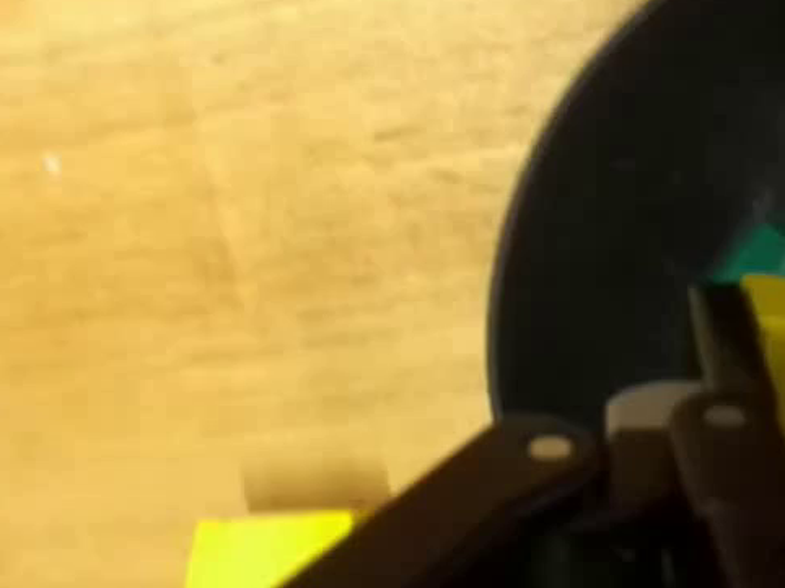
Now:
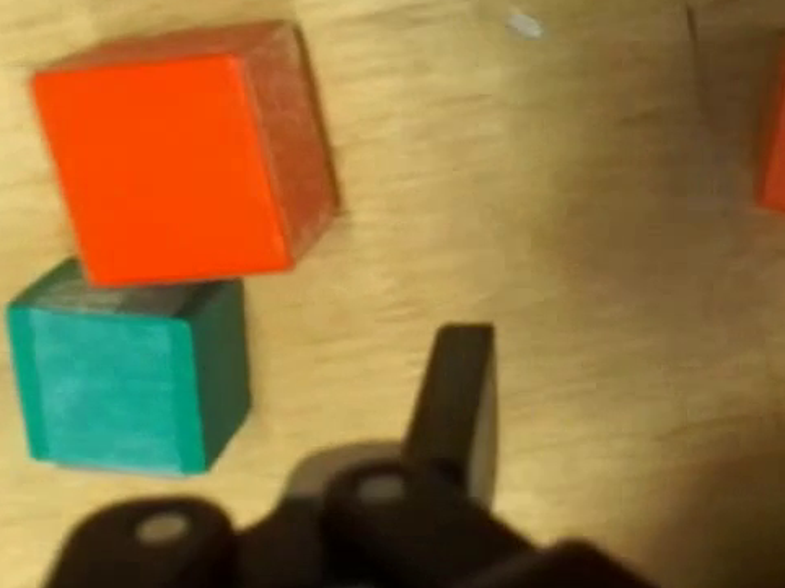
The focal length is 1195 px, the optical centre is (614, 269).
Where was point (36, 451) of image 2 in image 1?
out of view
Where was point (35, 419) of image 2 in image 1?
out of view
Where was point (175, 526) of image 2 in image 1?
on the gripper
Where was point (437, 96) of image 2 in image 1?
out of view
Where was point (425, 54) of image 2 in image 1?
out of view
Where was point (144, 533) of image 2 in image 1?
on the gripper
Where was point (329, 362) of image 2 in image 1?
out of view
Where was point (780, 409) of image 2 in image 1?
out of view
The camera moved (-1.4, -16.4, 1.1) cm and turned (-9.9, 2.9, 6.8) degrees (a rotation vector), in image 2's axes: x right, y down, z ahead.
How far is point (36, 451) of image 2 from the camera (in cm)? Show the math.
Match in image 1: out of view, so can't triangulate
Depth by eye ≈ 22.1 cm
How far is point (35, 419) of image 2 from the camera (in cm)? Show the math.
Match in image 1: out of view, so can't triangulate
Depth by eye ≈ 21.8 cm
